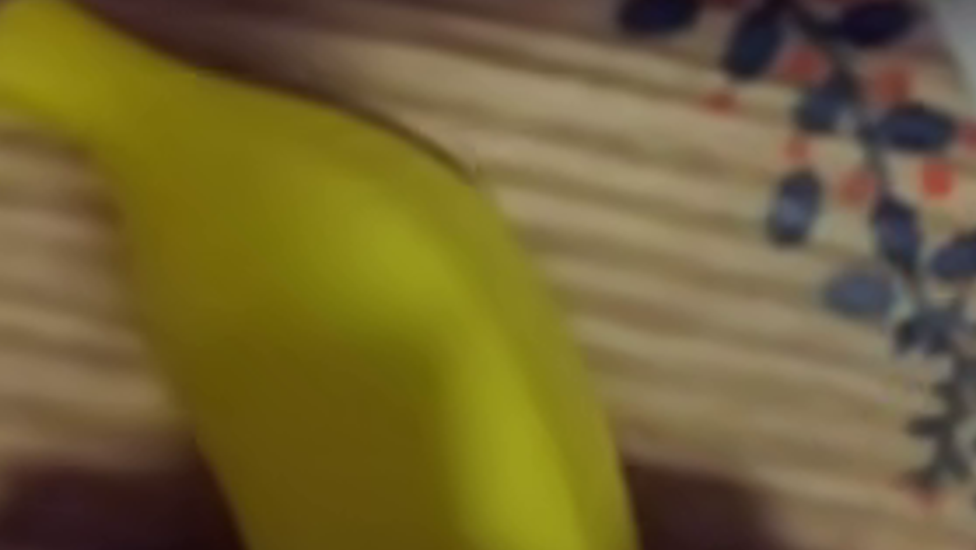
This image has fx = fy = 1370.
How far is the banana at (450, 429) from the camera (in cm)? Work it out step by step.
True size ≈ 3.1 cm
Opposite edges: (236, 511), (586, 377)
Apparent size = sqrt((586 - 236)^2 + (511 - 377)^2) = 375 px
Distance from the camera = focal length * true size / apparent size = 1370 * 3.1 / 375 = 11.3 cm
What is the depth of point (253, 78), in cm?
12.1
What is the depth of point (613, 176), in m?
0.123
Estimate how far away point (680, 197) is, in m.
0.124
